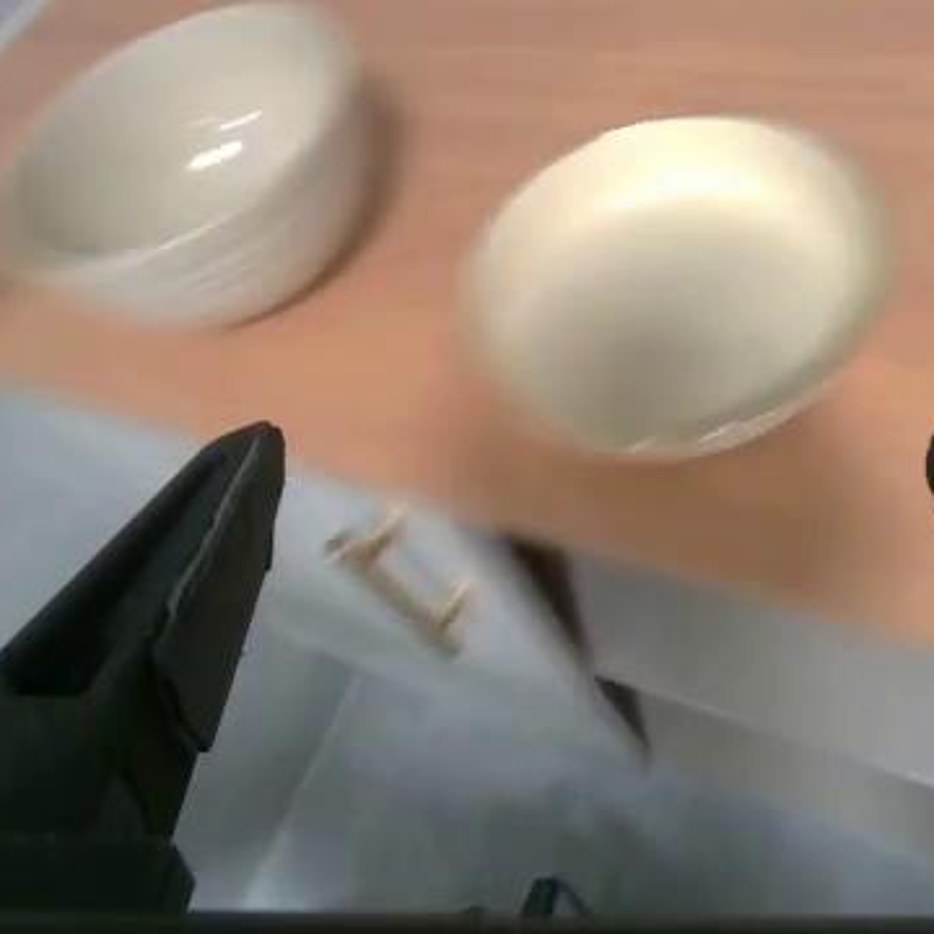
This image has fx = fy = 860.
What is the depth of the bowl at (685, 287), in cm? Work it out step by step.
Actual size ≈ 14.6 cm
Edge pixels: (465, 287), (886, 287)
Apparent size = 886 - 465 = 421 px
Distance = focal length * actual size / apparent size = 860 * 14.6 / 421 = 29.8 cm
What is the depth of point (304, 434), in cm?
31.7
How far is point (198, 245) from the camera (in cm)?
29.8
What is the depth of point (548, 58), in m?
0.414
